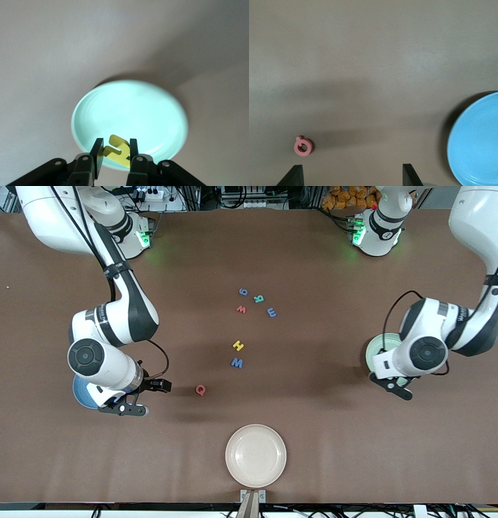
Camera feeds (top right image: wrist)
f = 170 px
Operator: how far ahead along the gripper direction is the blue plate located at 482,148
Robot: The blue plate located at 482,148: 14.1 cm.
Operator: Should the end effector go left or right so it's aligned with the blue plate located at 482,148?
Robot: For the blue plate located at 482,148, it's right.
